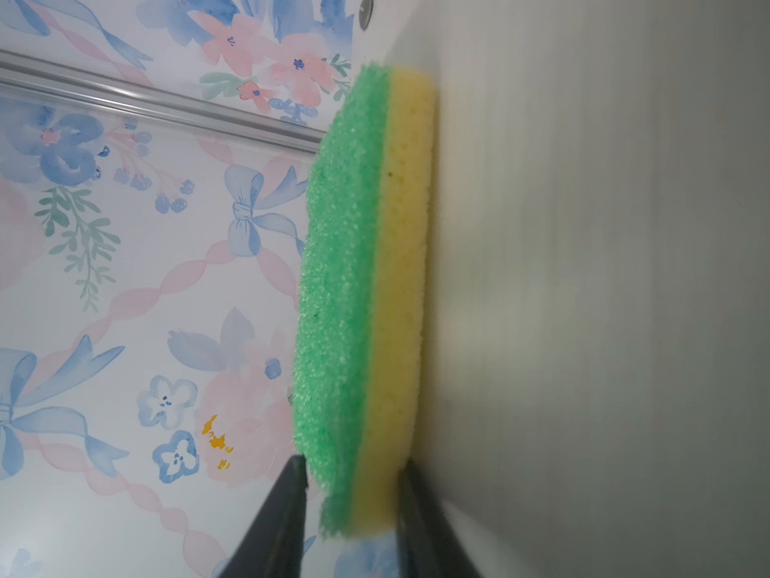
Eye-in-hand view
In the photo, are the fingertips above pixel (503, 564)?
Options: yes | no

yes

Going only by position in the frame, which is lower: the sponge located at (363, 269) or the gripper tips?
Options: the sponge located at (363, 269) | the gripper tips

the gripper tips

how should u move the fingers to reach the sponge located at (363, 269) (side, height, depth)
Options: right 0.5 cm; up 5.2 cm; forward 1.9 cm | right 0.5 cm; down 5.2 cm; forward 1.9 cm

right 0.5 cm; up 5.2 cm; forward 1.9 cm

